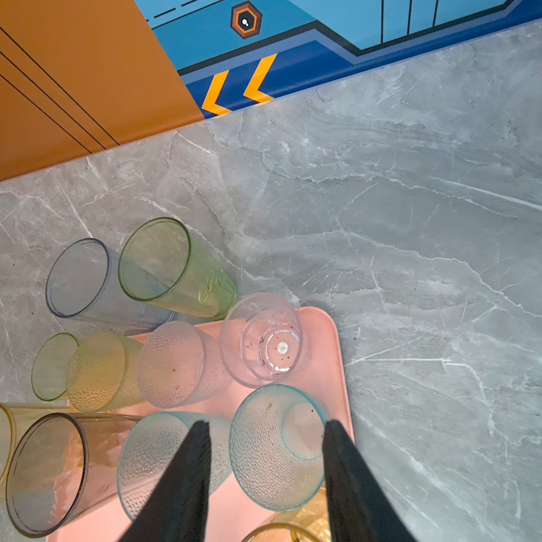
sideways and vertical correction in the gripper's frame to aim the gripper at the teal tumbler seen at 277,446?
Move the gripper 0.3 centimeters right and 13.3 centimeters down.
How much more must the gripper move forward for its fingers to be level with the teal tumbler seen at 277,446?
Roughly 8.9 centimeters ahead of the tips.
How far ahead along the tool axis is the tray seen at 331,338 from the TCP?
Close to 21.7 centimeters.
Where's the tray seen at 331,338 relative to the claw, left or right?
Right, no doubt.
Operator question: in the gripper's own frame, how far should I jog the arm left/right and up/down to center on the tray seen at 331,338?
Aligning the claw with the tray seen at 331,338 in the gripper's own frame takes 6.6 centimeters right and 13.9 centimeters down.
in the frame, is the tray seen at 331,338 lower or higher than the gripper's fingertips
In the frame, the tray seen at 331,338 appears higher than the gripper's fingertips.
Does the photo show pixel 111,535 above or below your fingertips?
In the photo, pixel 111,535 is below the fingertips.
